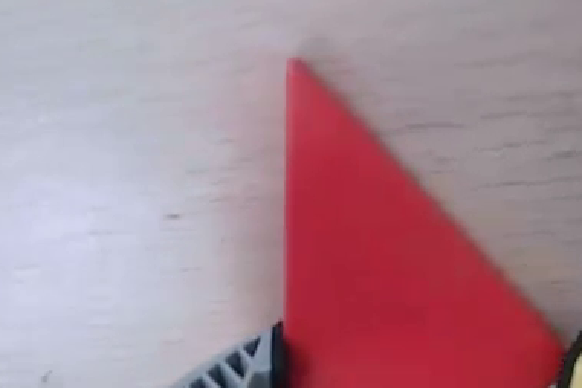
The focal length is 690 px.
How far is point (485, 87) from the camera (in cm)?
10.3
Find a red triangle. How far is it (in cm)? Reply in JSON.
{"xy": [378, 347], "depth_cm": 12.1}
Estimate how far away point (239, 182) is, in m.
0.11
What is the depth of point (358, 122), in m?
0.10
